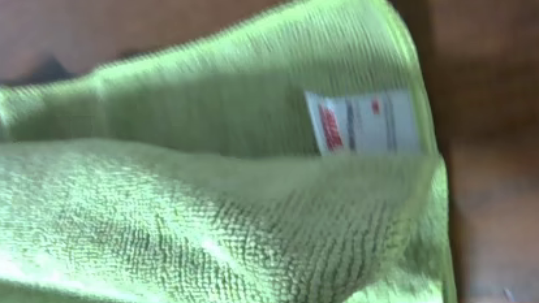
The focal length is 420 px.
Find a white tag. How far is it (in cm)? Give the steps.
Location: (365, 124)
Edges: (312, 124), (414, 121)
Size in the image = sqrt((414 - 312)^2 + (124 - 121)^2) = 102 px
Physical size: about 3.5 cm
Distance = focal length * physical size / size in the image = 420 * 3.5 / 102 = 14.4 cm
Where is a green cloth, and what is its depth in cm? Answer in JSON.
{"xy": [119, 242], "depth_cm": 13.3}
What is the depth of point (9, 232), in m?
0.151
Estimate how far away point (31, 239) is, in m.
0.147
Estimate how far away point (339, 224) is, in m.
0.099
